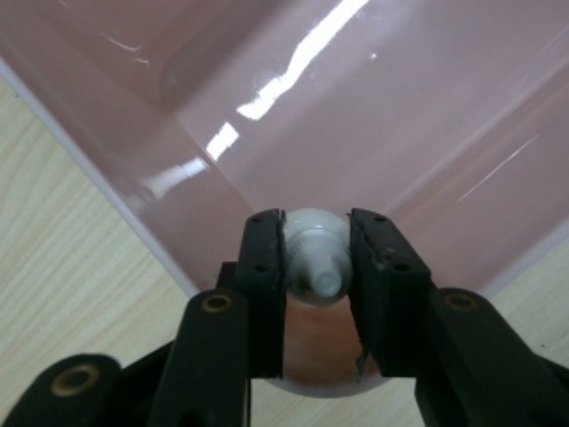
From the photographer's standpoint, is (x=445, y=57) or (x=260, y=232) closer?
(x=260, y=232)

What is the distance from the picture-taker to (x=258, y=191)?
0.706 feet

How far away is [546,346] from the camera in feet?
0.687

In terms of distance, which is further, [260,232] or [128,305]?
[128,305]

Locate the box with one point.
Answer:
[406,116]

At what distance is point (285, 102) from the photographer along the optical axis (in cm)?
21.1

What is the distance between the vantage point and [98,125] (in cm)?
11.1

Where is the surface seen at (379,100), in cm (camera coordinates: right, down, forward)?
(5.1, -6.1, 20.8)

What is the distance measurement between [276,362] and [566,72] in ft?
0.723

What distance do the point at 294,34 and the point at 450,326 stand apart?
19.0 cm

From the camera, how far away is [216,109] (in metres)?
0.213

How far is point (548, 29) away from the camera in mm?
200

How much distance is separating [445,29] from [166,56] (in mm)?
149

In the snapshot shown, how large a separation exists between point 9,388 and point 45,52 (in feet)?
0.724

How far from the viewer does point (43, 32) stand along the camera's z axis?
0.122m

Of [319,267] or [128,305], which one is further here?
[128,305]

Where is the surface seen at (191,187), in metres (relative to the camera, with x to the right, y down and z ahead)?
(-0.037, -0.010, 0.152)

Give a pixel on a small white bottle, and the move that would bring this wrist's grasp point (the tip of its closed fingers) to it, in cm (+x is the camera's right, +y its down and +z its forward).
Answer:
(317, 258), offset (-0.2, 0.3, -2.3)

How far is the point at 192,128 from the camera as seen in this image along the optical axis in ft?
0.705
